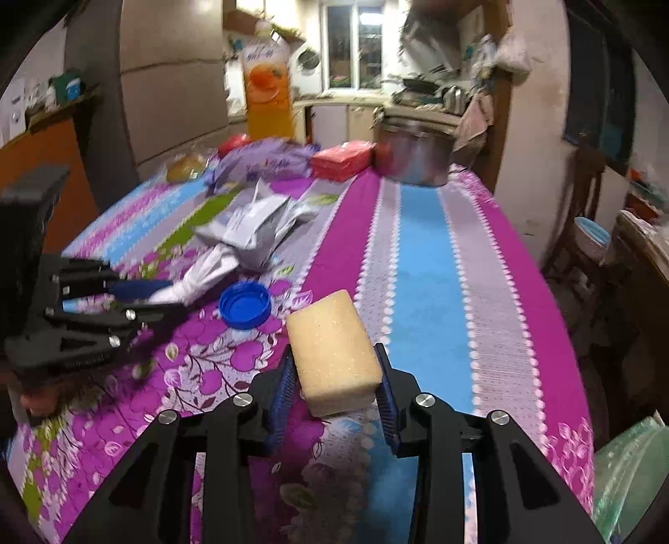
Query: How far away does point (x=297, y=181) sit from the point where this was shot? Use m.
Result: 0.371 m
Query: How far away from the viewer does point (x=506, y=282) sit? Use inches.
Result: 8.1 in
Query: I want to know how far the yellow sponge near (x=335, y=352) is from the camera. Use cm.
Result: 9.7 cm
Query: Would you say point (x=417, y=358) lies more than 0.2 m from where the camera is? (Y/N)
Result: N
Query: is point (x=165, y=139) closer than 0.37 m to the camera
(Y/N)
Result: N
